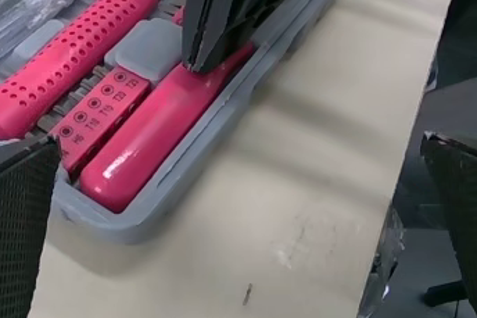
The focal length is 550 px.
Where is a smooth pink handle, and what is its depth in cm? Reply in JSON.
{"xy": [117, 174], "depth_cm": 17.5}
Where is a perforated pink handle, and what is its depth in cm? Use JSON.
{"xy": [6, 111], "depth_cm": 19.0}
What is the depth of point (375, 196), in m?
0.189
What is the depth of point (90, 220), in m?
0.170
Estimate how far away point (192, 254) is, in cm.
17.2
